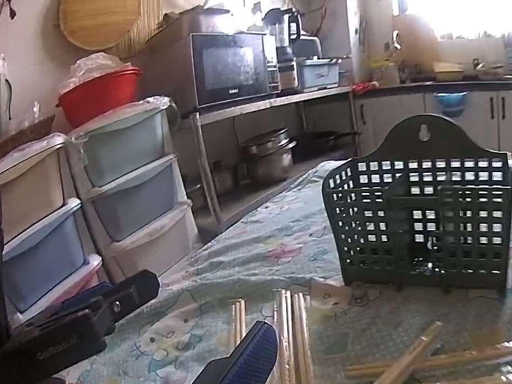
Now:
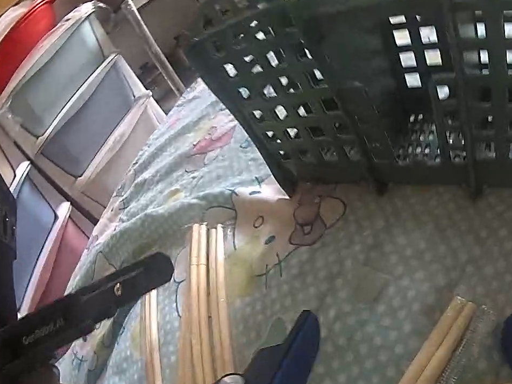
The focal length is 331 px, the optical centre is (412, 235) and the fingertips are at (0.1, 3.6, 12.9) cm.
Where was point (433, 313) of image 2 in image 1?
[424, 330]
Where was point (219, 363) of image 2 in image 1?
[301, 351]
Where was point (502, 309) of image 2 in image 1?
[457, 330]
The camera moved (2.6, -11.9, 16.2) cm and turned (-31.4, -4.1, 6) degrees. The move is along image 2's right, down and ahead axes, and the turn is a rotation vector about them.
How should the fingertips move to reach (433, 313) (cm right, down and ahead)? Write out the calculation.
Match in image 1: (424, 330)
Lens distortion: small
Corrected for the turn = (424, 330) rotated by (31.4, 4.1, -6) degrees = (449, 141)
Shift in y = 141 - 313 = -172 px
Pixels from centre = 141 - 235 = -94 px
Depth = (focal length * move down - pixels from centre * move ahead) / shift = (331 * (-11.9) - (-94) * 16.2) / (-172) = (-3938.9 - (-1522.8)) / (-172) = -2416.1 / (-172) = 14.0 cm
Right of the camera = (x - centre x) * depth / focal length = (433 - 412) * 14.0 / 331 = 0.9 cm
Down from the camera = (y - centre y) * depth / focal length = (313 - 235) * 14.0 / 331 = 3.3 cm
From the fingertips = (right, down, depth) - fingertips = (0.9, 3.3, 14.0) - (0.1, 3.6, 12.9) = (0.8, -0.3, 1.1) cm
Between the fingers? maybe
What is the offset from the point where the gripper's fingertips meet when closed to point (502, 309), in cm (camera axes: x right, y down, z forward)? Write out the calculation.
Match in image 1: (457, 330)
Lens distortion: small
Corrected for the turn = (457, 330) rotated by (31.4, 4.1, -6) degrees = (482, 137)
Shift in y = 137 - 309 = -172 px
Pixels from centre = 137 - 235 = -98 px
Depth = (focal length * move down - pixels from centre * move ahead) / shift = (331 * (-11.9) - (-98) * 16.2) / (-172) = (-3938.9 - (-1587.6)) / (-172) = -2351.3 / (-172) = 13.7 cm
Right of the camera ~ 3.9 cm
Down from the camera ~ 3.2 cm
From the fingertips = (right, down, depth) - fingertips = (3.9, 3.2, 13.7) - (0.1, 3.6, 12.9) = (3.8, -0.4, 0.8) cm
Between the fingers? maybe
